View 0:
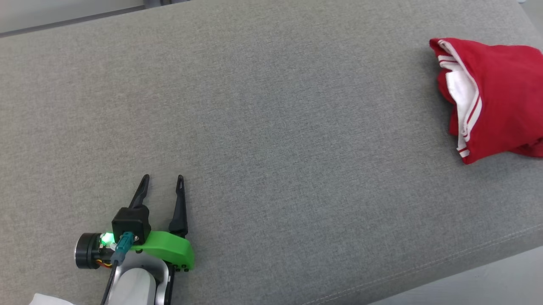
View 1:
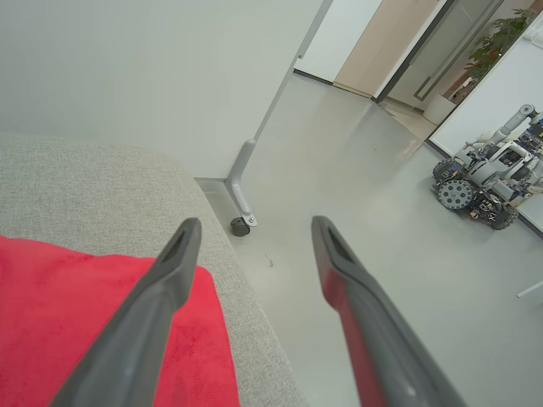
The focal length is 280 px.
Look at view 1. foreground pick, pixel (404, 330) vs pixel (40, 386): Pixel (404, 330).
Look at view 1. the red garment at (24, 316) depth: 13.8 cm.
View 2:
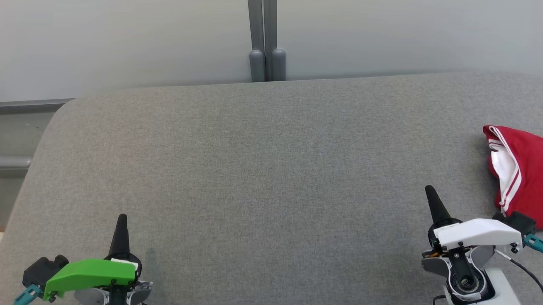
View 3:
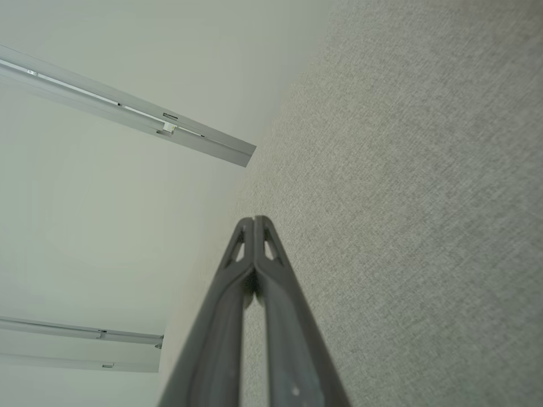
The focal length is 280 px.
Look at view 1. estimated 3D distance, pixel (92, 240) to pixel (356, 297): 25.1 cm.
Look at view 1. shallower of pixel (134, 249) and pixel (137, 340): Pixel (137, 340).
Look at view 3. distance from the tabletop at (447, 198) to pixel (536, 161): 3.7 cm.
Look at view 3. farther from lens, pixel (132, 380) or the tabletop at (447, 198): Pixel (132, 380).
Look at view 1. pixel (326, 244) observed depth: 9.3 cm.
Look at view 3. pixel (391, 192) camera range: 17.7 cm.
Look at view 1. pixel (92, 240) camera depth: 24.3 cm.
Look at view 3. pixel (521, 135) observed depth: 12.9 cm.
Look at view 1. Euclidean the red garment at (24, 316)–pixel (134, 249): 12.0 cm.
